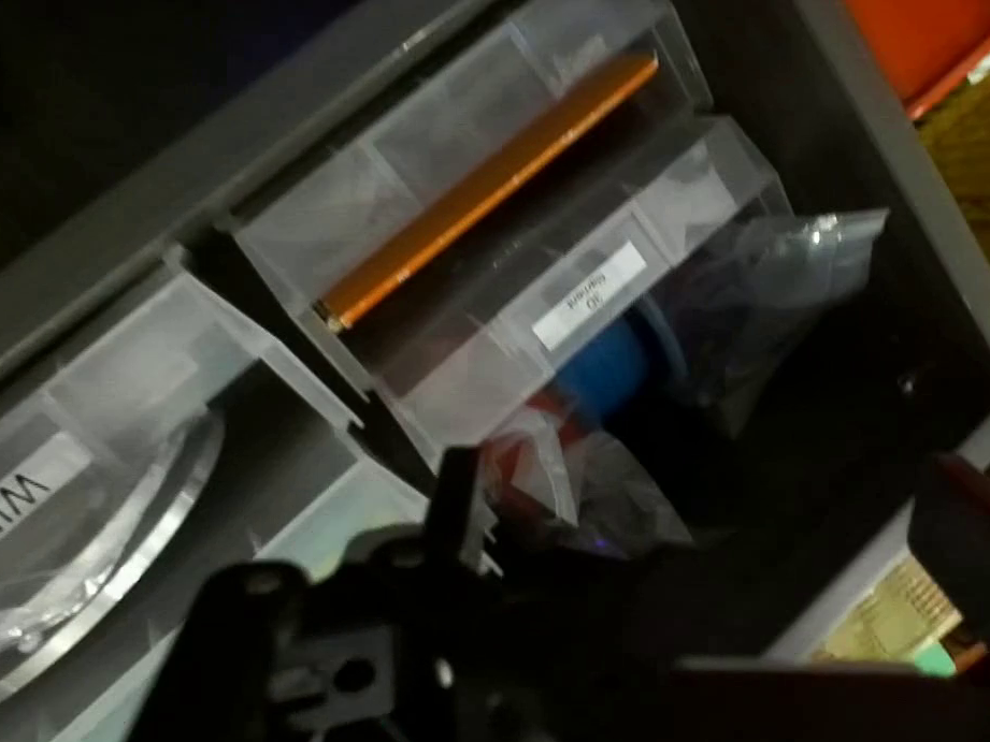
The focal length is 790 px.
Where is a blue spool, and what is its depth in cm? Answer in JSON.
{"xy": [606, 369], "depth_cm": 56.7}
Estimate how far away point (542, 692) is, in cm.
8.2
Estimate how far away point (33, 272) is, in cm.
29.8
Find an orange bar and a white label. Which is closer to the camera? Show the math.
Orange bar: at (495, 189), depth: about 41.6 cm
White label: at (588, 295), depth: about 46.5 cm
Comparison: 41.6 < 46.5
Answer: orange bar
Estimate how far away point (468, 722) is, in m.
0.096
